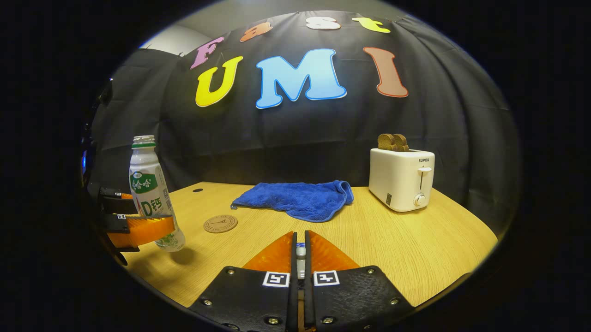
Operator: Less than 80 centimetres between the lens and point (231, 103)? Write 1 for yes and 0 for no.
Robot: 1
